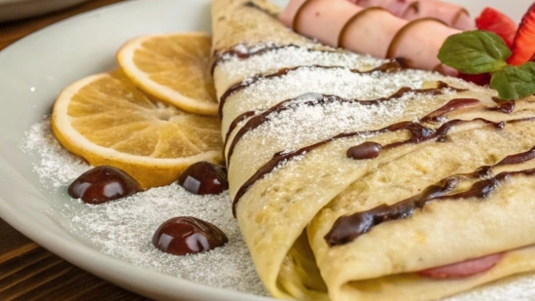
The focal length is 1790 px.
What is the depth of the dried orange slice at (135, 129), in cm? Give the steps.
Edges: (64, 89), (219, 163)
Physical size: about 6.9 cm
Size in the image = sqrt((219 - 64)^2 + (163 - 89)^2) = 172 px
Distance from the camera = focal length * physical size / size in the image = 1790 * 6.9 / 172 = 71.8 cm
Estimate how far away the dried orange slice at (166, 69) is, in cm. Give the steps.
Edges: (116, 59), (211, 59)
Physical size: about 4.0 cm
Size in the image = 211 - 116 = 95 px
Distance from the camera = focal length * physical size / size in the image = 1790 * 4.0 / 95 = 75.4 cm
